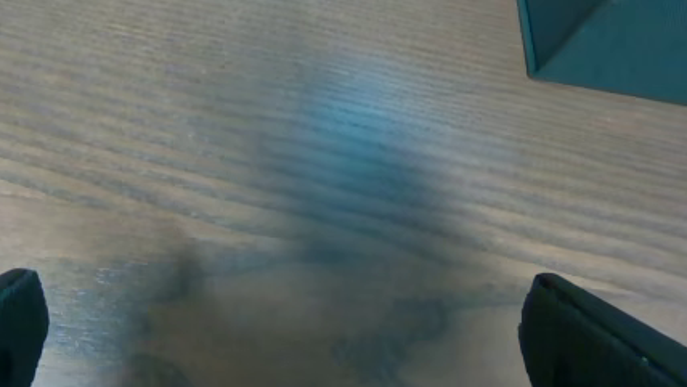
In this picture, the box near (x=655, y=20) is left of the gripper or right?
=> Right.
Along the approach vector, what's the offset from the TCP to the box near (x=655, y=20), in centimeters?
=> 12.1 centimeters.
